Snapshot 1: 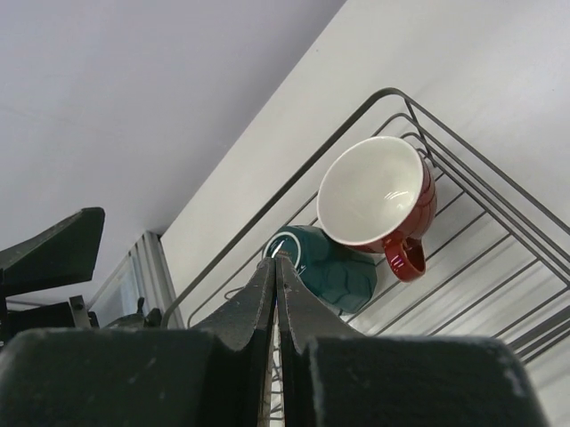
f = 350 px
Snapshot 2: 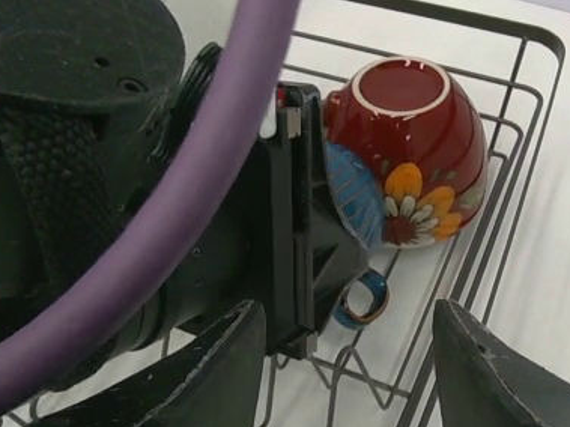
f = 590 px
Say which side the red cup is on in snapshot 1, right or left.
right
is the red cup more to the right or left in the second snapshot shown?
right
